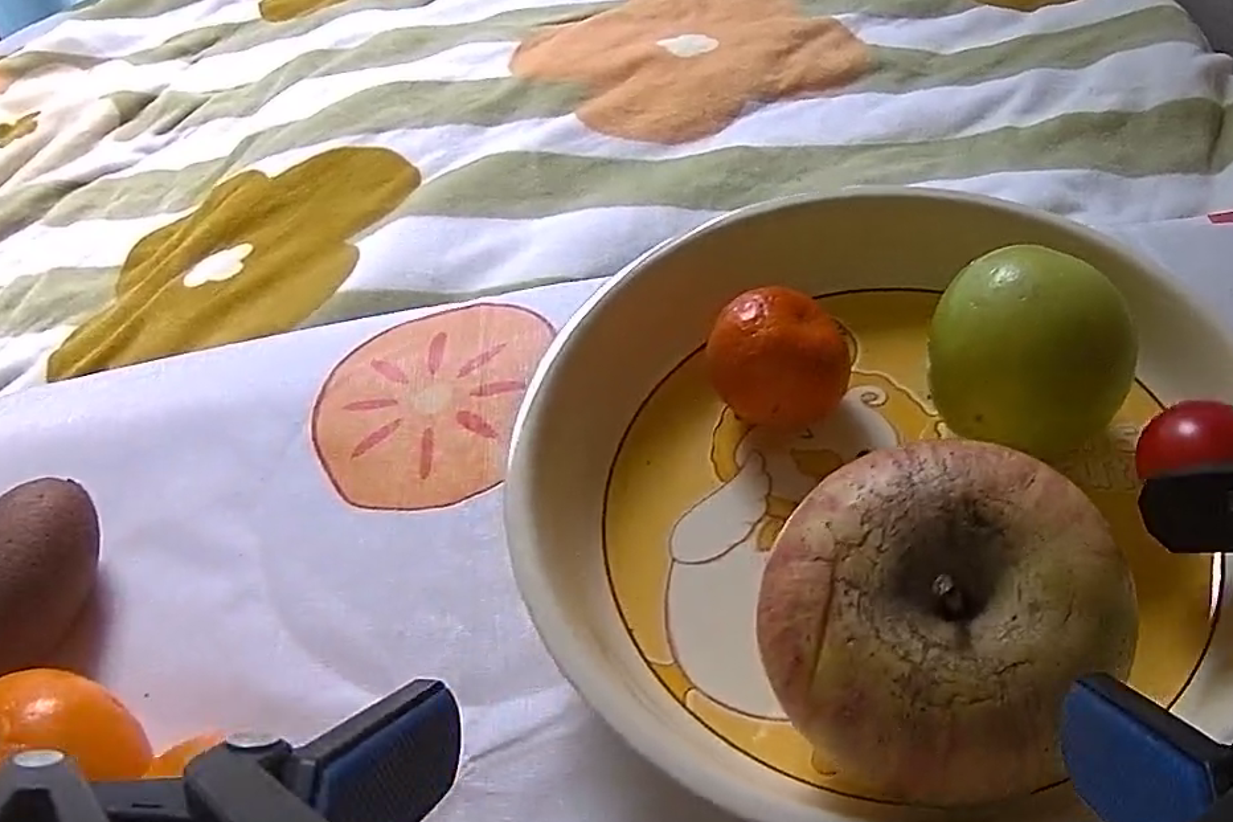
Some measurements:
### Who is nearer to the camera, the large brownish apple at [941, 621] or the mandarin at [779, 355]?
The large brownish apple

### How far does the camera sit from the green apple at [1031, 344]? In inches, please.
9.0 inches

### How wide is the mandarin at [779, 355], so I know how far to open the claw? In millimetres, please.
39 millimetres

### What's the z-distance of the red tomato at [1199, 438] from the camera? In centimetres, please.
19.7 centimetres

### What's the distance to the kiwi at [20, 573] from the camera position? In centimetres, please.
21.3 centimetres

